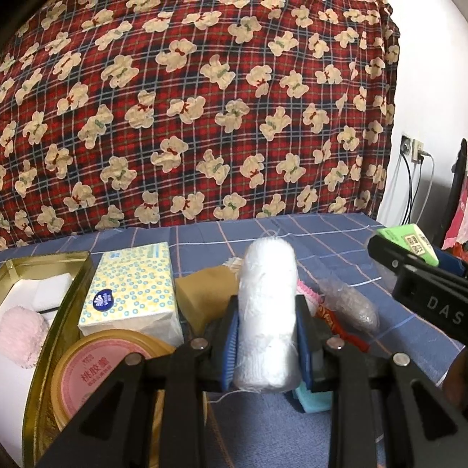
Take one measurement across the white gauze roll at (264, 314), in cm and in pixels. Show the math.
Actual span: about 2.6 cm
Endpoints: (239, 314), (295, 314)
Span in the image = 295 - 239 = 56 px
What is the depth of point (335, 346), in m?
0.075
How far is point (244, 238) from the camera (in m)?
0.415
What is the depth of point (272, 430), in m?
0.118
